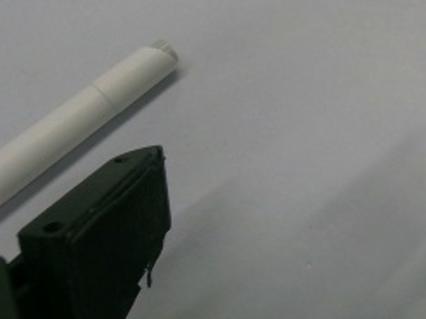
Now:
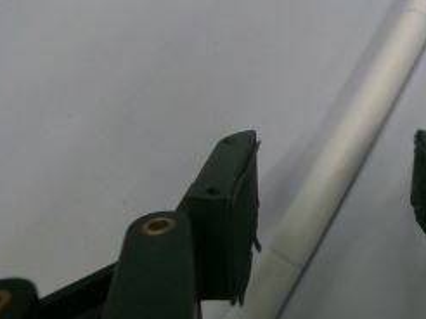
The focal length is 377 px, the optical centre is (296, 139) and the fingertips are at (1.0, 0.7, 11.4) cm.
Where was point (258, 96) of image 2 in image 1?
out of view
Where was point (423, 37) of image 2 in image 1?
[99, 116]
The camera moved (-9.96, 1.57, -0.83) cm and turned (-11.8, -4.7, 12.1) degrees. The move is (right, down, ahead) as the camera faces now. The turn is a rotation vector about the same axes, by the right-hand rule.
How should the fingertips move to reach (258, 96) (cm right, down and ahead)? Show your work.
Match in image 1: out of view, so can't triangulate
Depth ~ 13.6 cm
Right of the camera = (x - centre x) * depth / focal length = (258 - 296) * 13.6 / 377 = -1.4 cm
Down from the camera = (y - centre y) * depth / focal length = (96 - 139) * 13.6 / 377 = -1.6 cm
Offset = (right, down, depth) - fingertips = (-1.4, -1.6, 13.6) - (1.0, 0.7, 11.4) = (-2.4, -2.3, 2.2) cm
Between the fingers? no
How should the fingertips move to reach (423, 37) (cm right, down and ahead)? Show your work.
Match in image 1: (99, 116)
Lens distortion: small
Corrected for the turn = (99, 116) rotated by (11.8, 4.7, -12.1) degrees = (124, 78)
Shift in x = 124 - 423 = -299 px
Pixels from centre = 124 - 296 = -172 px
Depth = (focal length * move right - pixels from centre * move ahead) / shift = (377 * (-9.96) - (-172) * (-0.83)) / (-299) = (-3754.92 - 142.76) / (-299) = -3897.68 / (-299) = 13.0 cm
Right of the camera = (x - centre x) * depth / focal length = (423 - 296) * 13.0 / 377 = 4.4 cm
Down from the camera = (y - centre y) * depth / focal length = (37 - 139) * 13.0 / 377 = -3.5 cm
Offset = (right, down, depth) - fingertips = (4.4, -3.5, 13.0) - (1.0, 0.7, 11.4) = (3.4, -4.2, 1.6) cm
Between the fingers? no
